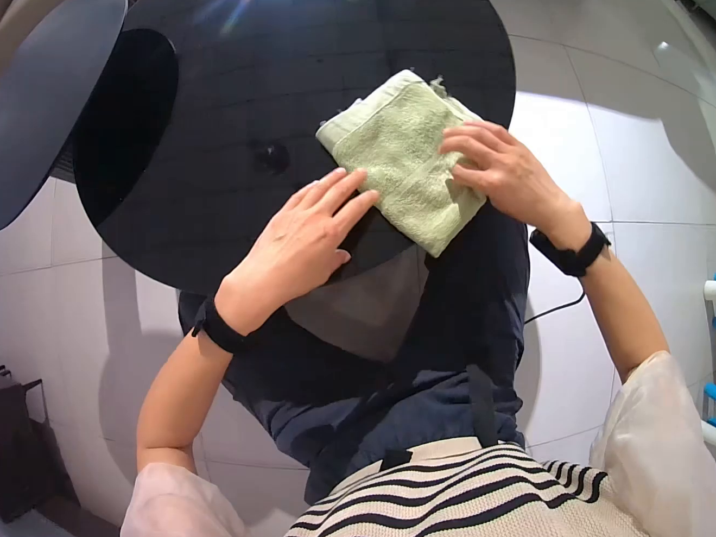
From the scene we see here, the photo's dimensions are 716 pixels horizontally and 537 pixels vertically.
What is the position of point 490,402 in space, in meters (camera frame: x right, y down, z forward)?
(0.175, 0.173, 0.387)

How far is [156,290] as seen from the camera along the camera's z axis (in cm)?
76.7

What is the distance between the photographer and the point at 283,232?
0.950 feet

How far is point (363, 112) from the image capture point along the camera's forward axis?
0.374 metres

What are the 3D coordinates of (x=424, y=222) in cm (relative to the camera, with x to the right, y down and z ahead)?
(7.3, -5.1, 36.5)

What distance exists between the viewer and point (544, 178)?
11.64 inches

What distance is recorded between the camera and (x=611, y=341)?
299mm

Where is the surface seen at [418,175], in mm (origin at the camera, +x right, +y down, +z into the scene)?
(70, -108, 373)

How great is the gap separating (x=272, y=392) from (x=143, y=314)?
1.677ft

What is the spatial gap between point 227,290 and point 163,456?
191mm

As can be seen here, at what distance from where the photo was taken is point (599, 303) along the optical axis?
29.8 cm

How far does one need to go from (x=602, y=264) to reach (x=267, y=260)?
33.0 centimetres

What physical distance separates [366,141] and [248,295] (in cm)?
22.2

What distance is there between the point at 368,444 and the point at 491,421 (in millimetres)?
161

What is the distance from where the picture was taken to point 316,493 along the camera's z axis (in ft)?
1.303

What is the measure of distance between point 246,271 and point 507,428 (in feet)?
1.244

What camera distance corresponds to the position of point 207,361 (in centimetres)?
26.2

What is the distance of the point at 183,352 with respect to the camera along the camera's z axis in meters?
0.266
